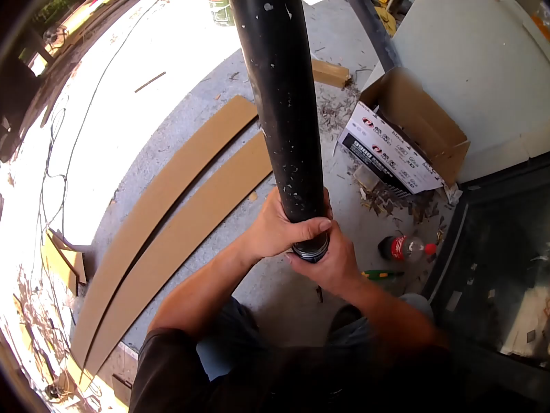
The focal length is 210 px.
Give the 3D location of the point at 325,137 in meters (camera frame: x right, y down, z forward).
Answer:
(0.200, -0.281, 0.819)

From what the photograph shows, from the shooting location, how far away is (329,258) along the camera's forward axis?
12.30 inches

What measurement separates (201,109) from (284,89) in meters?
0.859

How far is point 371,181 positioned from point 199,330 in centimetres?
77.0

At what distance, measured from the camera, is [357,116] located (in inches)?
22.79

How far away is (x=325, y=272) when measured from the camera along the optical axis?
1.028ft

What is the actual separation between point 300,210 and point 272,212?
44 millimetres

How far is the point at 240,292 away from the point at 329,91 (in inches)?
36.80

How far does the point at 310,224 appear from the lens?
0.248 meters

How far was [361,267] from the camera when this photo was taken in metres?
0.748

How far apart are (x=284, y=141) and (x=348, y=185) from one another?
67.5 cm

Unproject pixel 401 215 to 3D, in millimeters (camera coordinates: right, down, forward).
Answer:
(522, 38, 769)

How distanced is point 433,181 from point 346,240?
41.9 cm

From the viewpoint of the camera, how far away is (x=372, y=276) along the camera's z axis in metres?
0.731

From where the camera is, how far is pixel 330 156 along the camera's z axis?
810mm

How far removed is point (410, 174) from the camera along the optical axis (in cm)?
58.9

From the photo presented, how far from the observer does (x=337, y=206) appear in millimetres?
779

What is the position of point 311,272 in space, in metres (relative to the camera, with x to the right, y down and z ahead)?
(0.056, 0.102, 0.315)
